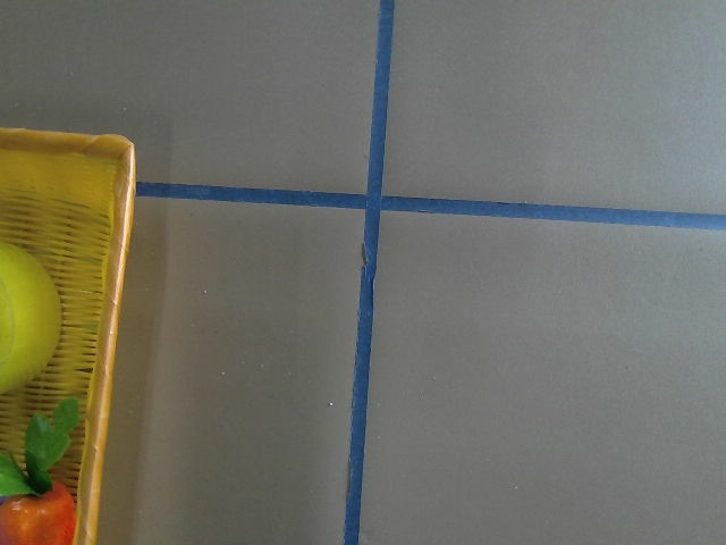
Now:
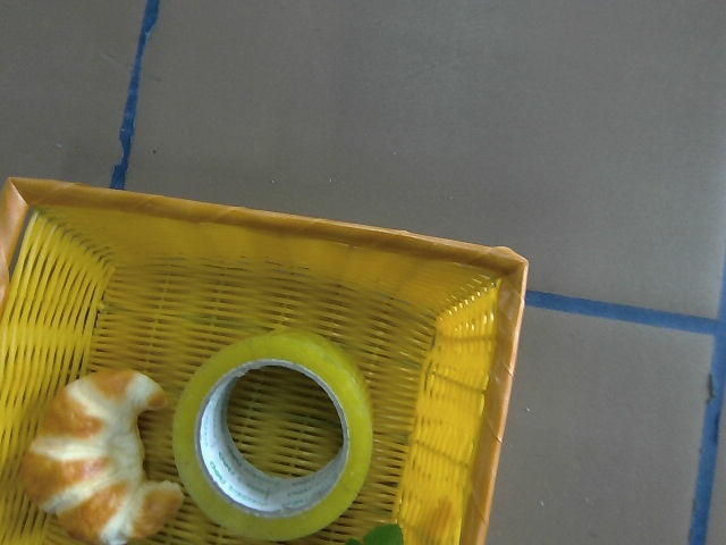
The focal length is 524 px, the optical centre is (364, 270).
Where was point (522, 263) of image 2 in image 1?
[128, 147]
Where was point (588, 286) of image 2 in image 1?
[251, 176]
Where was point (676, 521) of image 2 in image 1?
[342, 377]
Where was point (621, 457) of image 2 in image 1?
[289, 325]
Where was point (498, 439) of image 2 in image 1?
[114, 303]
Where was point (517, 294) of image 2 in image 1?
[124, 175]
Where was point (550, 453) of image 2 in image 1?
[228, 328]
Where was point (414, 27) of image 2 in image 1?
out of view
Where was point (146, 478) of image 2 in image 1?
out of view
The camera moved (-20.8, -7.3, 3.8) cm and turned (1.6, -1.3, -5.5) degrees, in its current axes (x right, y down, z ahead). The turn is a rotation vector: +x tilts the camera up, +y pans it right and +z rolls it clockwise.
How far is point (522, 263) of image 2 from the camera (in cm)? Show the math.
Same point in image 1: (128, 147)
Lens distortion: small
With the camera's turn undone = (128, 147) rotated by (-1.6, 1.3, 5.5) degrees = (156, 142)
Shift in x = 156 - 522 = -366 px
Pixels from centre = 156 - 364 = -208 px
Depth = (focal length × move right - pixels from centre × move ahead) / shift = (524 × (-20.8) - (-208) × 3.8) / (-366) = (-10899.2 - (-790.4)) / (-366) = -10108.8 / (-366) = 27.6 cm
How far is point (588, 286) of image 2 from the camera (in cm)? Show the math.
Same point in image 1: (251, 176)
Lens distortion: small
With the camera's turn undone = (251, 176) rotated by (-1.6, 1.3, 5.5) degrees = (273, 182)
Shift in x = 273 - 588 = -315 px
Pixels from centre = 273 - 364 = -91 px
Depth = (focal length × move right - pixels from centre × move ahead) / shift = (524 × (-20.8) - (-91) × 3.8) / (-315) = (-10899.2 - (-345.8)) / (-315) = -10553.4 / (-315) = 33.5 cm
